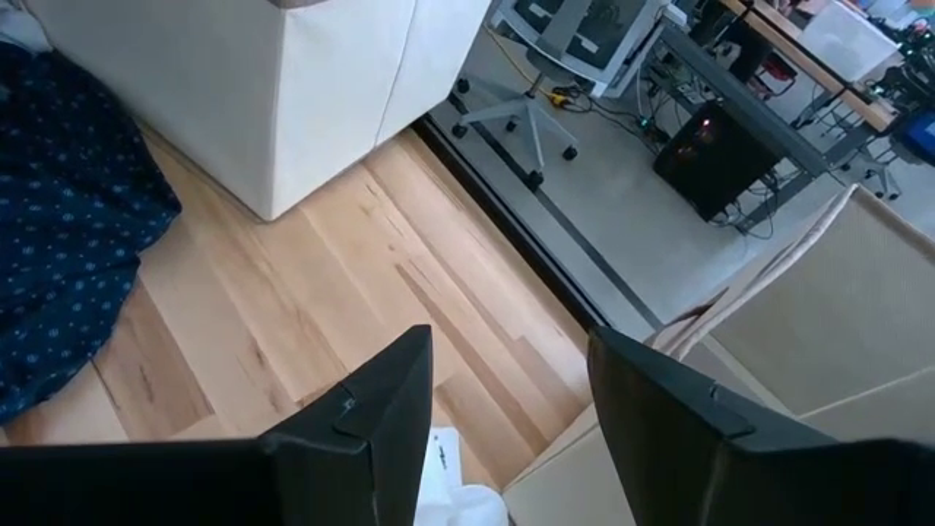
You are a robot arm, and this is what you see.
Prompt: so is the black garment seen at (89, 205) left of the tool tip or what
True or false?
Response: true

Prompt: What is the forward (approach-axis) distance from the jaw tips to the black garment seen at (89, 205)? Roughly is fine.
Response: That'd be 19 centimetres.

